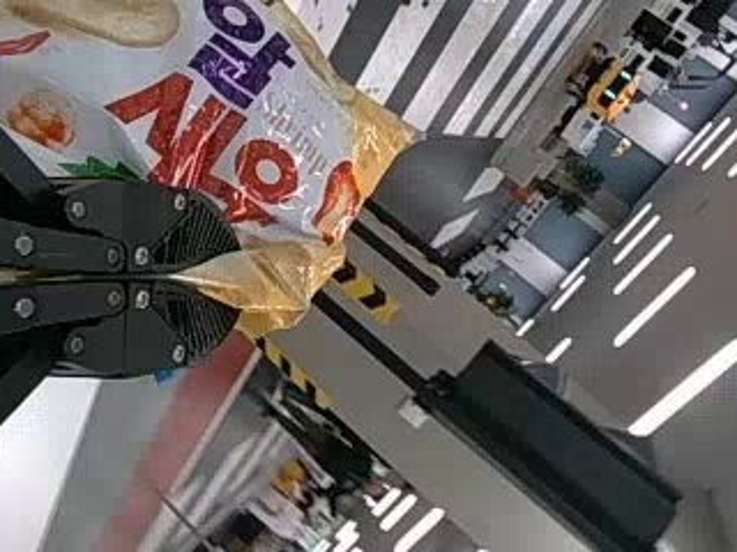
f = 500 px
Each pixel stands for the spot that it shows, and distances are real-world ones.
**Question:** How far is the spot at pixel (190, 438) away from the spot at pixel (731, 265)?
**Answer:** Approximately 5.12 meters

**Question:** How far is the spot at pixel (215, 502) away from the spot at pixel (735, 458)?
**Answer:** Approximately 6.33 meters

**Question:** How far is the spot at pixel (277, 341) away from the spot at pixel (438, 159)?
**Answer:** Approximately 2.39 meters

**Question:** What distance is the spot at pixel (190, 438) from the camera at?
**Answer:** Approximately 4.15 meters

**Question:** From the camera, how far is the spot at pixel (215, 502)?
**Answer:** Approximately 6.95 meters

